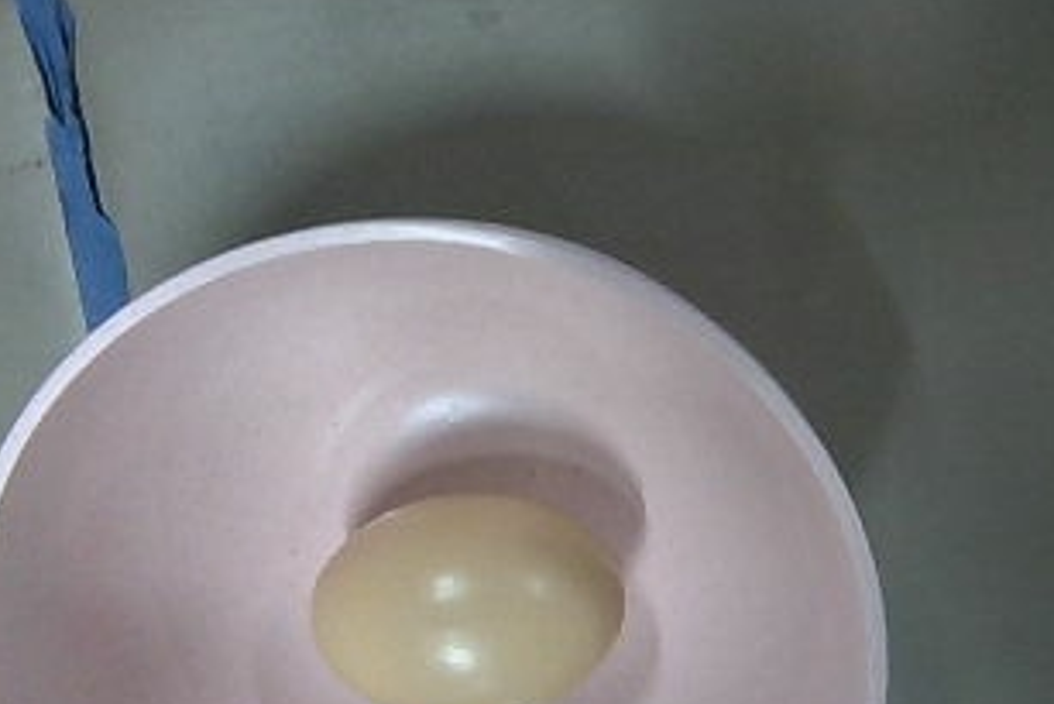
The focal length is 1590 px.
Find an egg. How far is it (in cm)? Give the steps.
Location: (461, 606)
Edge pixels: (314, 609), (623, 609)
Span in the image = 623 - 314 = 309 px
True span ≈ 5.8 cm
Distance = focal length × true span / span in the image = 1590 × 5.8 / 309 = 29.8 cm
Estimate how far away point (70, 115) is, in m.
0.302
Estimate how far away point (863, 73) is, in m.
0.306
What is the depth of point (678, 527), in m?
0.317
